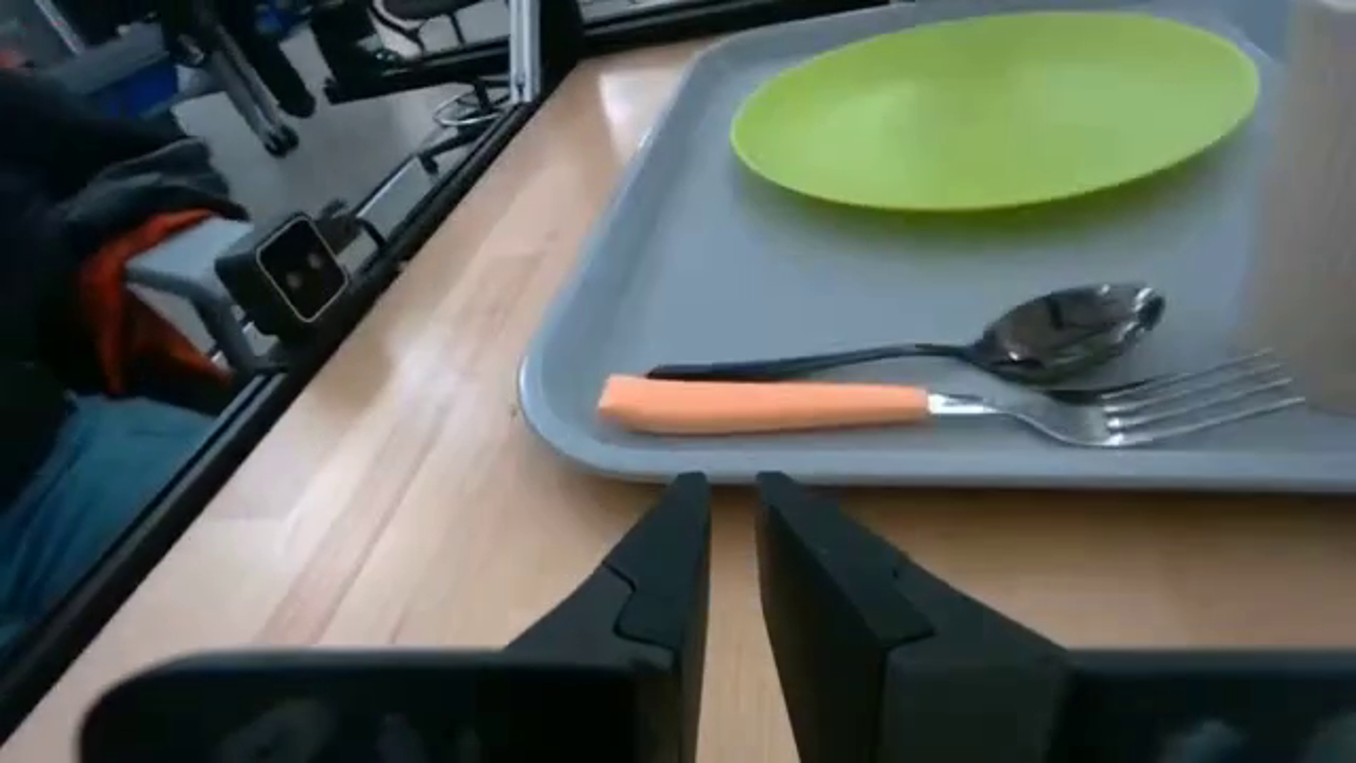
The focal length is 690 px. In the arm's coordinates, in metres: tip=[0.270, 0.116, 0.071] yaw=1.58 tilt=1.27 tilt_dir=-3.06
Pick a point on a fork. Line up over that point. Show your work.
Fork: pixel (848, 401)
Going straight down, the gripper lands at: (803, 734)
Offset right in the picture ~ 0.029 m
Offset up in the picture ~ 0.093 m
Picture right, in the arm's axes = (cos(yaw), sin(yaw)) = (cos(1.58), sin(1.58)) = (-0.009, 1.000)
Picture up, in the arm's axes = (-sin(yaw), cos(yaw)) = (-1.000, -0.009)
Move = offset right * picture right + offset up * picture up = 0.029 * (-0.009, 1.000) + 0.093 * (-1.000, -0.009) = (-0.093, 0.028) m
Goal = tip + move = (0.270, 0.116) + (-0.093, 0.028) = (0.177, 0.144) m
Length of the move = sqrt((-0.093)**2 + 0.028**2) = 0.097 m
Lined up already (within 0.02 m)? 0.097 >= 0.02, so no
